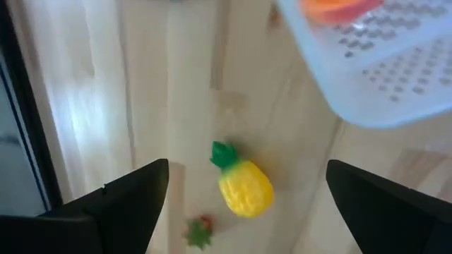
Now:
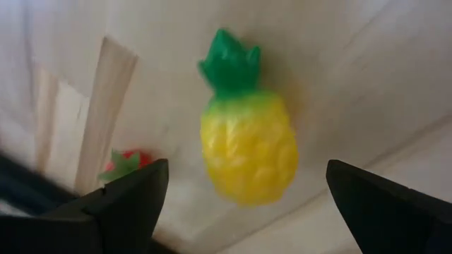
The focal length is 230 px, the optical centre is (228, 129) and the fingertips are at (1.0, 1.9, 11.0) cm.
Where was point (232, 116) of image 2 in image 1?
[228, 176]
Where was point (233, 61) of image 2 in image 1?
[222, 153]
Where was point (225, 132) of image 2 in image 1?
[227, 185]
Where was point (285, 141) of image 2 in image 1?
[254, 178]
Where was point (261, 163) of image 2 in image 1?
[246, 193]
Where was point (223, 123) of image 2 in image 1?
[226, 181]
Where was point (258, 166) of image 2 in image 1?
[245, 195]
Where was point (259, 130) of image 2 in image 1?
[240, 178]
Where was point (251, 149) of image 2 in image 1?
[239, 187]
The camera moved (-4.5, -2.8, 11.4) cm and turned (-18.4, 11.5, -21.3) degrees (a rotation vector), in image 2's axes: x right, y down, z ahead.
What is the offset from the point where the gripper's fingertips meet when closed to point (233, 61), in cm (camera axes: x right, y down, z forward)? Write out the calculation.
In image 1: (222, 153)
Lens distortion: small
With the camera's turn undone = (222, 153) rotated by (18.4, -11.5, 21.3) degrees = (180, 66)
Disparity in x = 180 - 233 = -53 px
Pixels from centre = 180 - 228 = -48 px
Depth = (focal length * move right - pixels from centre * move ahead) / disparity = (230 * (-4.5) - (-48) * 11.4) / (-53) = (-1035 - (-547.2)) / (-53) = -487.8 / (-53) = 9.2 cm
Right of the camera = (x - centre x) * depth / focal length = (233 - 228) * 9.2 / 230 = 0.2 cm
Down from the camera = (y - centre y) * depth / focal length = (61 - 129) * 9.2 / 230 = -2.7 cm
From the fingertips = (right, down, depth) - fingertips = (0.2, -2.7, 9.2) - (1.0, 1.9, 11.0) = (-0.8, -4.6, -1.8) cm
Between the fingers? no
